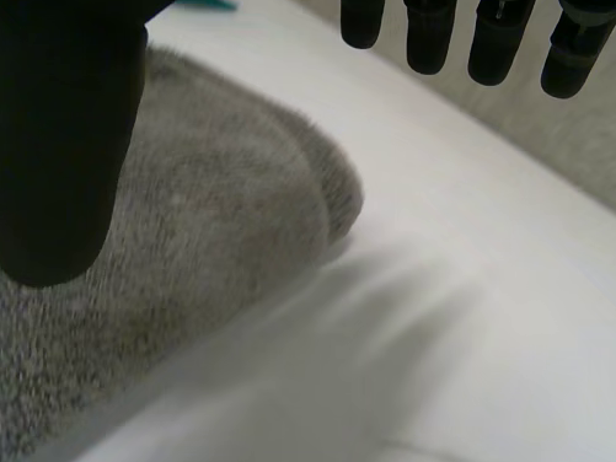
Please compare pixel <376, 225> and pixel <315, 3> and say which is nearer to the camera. Pixel <376, 225>.
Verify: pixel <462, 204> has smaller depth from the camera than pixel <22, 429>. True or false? False.
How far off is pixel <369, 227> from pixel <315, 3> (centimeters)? 59.5 cm.
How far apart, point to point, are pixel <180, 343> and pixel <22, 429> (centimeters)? 5.6 cm.
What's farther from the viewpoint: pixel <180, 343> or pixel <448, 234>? Pixel <448, 234>.
